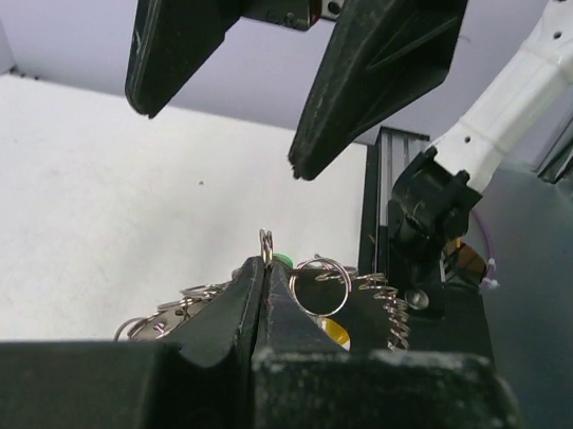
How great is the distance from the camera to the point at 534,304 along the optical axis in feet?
1.75

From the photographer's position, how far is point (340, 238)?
577 mm

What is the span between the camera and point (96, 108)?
727mm

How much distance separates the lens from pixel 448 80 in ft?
2.30

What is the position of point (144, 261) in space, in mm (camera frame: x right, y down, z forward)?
(-174, 58, 505)

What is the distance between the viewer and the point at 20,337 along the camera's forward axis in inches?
16.35

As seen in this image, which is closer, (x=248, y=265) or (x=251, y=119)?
(x=248, y=265)

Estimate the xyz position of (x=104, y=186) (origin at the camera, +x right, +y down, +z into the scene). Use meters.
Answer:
(-0.262, -0.040, 0.590)

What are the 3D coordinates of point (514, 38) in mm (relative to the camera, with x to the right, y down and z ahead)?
(349, -270, 642)

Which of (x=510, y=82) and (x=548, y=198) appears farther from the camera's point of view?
(x=548, y=198)

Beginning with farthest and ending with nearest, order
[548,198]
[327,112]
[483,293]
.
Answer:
[548,198], [483,293], [327,112]

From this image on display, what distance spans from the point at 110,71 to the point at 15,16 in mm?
189

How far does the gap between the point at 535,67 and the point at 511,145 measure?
7.6 cm

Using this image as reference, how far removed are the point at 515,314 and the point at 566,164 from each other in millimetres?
338

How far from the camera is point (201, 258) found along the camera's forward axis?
1.700 ft

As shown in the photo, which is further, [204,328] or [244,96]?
[244,96]

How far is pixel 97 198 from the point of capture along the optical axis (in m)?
0.57

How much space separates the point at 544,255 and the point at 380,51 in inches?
23.45

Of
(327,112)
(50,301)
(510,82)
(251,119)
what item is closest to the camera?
(327,112)

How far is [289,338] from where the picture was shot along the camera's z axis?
7.9cm

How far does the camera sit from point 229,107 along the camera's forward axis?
800 mm

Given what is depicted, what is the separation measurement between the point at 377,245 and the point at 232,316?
1.658ft

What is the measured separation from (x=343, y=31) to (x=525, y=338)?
19.74 inches
